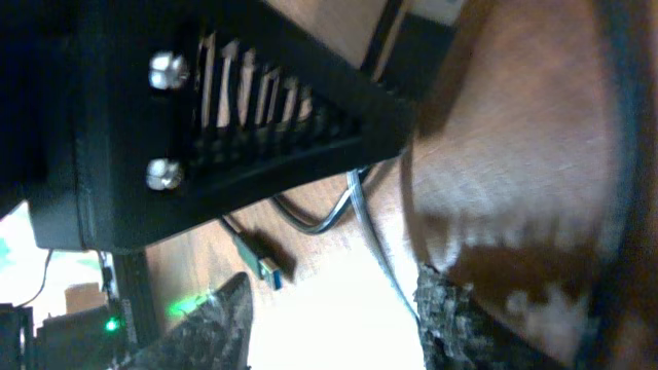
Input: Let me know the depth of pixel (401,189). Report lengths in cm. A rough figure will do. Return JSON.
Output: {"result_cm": 11}
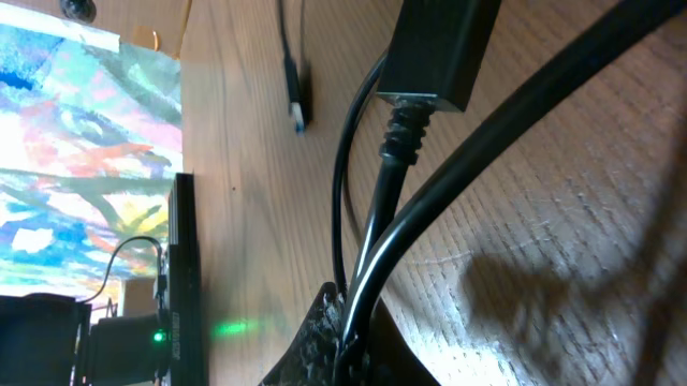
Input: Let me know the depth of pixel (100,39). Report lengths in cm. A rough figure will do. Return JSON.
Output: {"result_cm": 64}
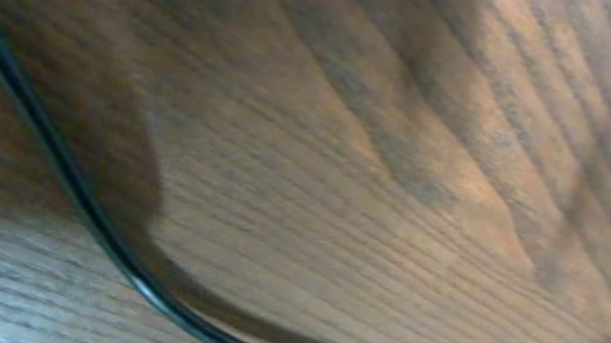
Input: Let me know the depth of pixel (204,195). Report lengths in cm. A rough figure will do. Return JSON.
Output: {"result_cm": 12}
